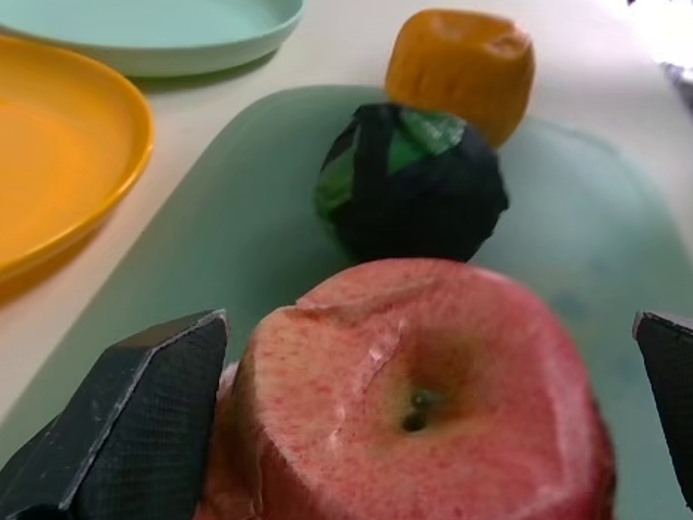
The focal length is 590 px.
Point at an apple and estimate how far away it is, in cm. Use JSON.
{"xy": [409, 502], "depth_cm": 7.5}
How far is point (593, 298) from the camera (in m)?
0.22
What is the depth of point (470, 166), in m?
0.18
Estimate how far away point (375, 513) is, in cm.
7.4
